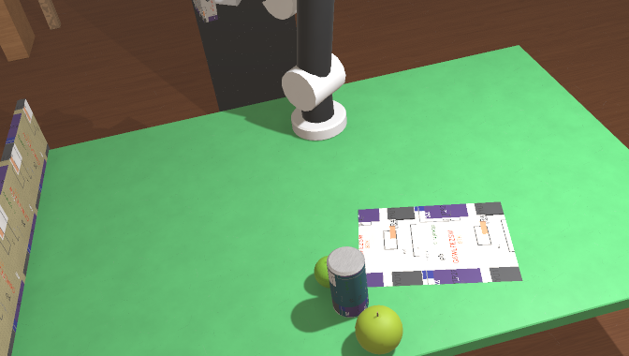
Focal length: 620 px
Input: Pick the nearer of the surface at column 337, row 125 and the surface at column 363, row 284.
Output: the surface at column 363, row 284
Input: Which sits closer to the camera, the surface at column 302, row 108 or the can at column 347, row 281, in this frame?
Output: the can at column 347, row 281
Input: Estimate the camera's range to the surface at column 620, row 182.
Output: 1.30 m
